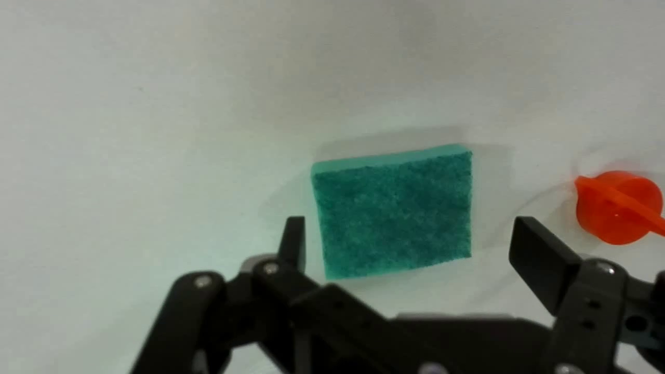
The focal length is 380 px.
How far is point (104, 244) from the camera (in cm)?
21.0
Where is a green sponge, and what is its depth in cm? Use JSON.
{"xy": [395, 213], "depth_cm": 19.5}
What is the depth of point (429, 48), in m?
0.192
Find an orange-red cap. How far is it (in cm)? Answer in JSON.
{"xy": [617, 207], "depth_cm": 21.1}
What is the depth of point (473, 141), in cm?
21.0
